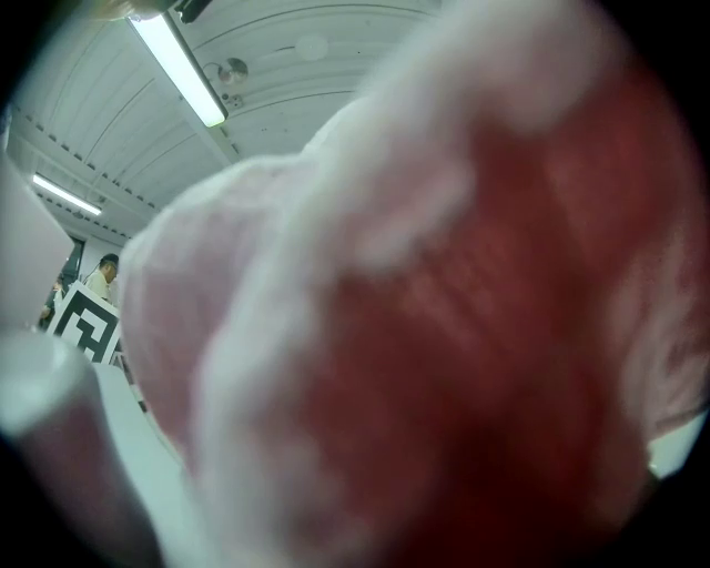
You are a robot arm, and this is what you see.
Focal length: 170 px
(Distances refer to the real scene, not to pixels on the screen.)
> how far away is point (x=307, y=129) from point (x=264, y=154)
roughly 2 feet
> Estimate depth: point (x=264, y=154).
roughly 5 feet
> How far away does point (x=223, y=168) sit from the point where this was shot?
roughly 5 feet
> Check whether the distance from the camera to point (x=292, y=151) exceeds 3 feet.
yep
